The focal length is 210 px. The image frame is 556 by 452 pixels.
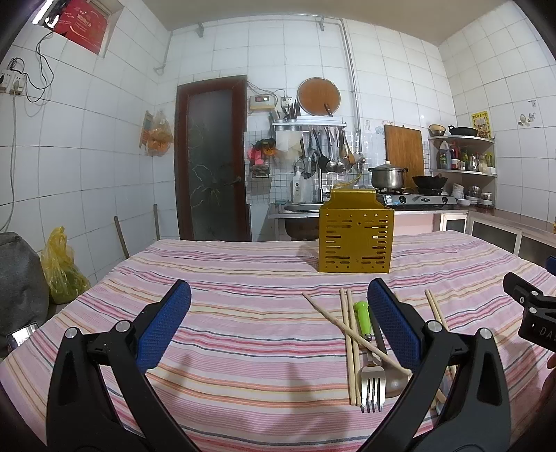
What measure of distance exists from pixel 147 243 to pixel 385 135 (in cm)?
229.8

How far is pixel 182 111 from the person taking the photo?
161.0 cm

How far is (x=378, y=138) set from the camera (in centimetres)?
165.1

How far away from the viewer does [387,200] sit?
1238 millimetres

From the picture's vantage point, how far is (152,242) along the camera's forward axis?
1.69 m

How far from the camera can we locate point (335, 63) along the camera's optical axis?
1.52m

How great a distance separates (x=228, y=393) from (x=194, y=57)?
2326mm

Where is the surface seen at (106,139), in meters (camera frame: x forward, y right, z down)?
(1.029, -1.168, -0.554)

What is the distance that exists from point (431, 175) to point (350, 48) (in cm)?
148.8

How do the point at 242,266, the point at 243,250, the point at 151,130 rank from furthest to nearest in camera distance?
the point at 151,130 → the point at 243,250 → the point at 242,266

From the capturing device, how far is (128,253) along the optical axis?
4.170 ft

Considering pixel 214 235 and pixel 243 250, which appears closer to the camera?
pixel 243 250

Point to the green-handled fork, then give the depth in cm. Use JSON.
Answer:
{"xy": [364, 320], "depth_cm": 24.5}

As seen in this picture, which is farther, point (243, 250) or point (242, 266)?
point (243, 250)

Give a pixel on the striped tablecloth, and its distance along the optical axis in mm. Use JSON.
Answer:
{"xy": [243, 341], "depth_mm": 229}

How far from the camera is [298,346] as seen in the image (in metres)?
0.22

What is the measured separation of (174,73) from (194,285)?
82.50 inches

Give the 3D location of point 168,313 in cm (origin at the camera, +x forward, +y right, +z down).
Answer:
(7.8, -4.8, 4.0)

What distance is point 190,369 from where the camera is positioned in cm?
17.5
